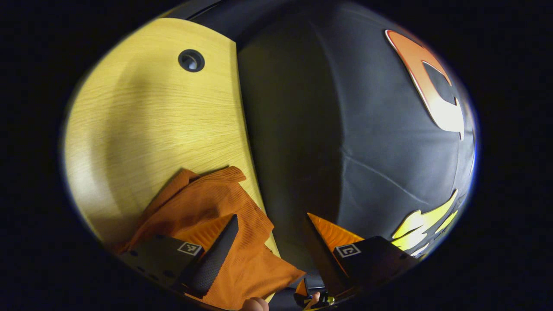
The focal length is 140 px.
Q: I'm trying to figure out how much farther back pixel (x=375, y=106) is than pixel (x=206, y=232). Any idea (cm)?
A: 5.7
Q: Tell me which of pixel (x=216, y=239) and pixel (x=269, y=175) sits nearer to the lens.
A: pixel (x=216, y=239)
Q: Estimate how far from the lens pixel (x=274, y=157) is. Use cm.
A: 28.0
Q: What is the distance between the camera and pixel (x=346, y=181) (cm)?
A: 20.4
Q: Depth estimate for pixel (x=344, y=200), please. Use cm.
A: 21.6
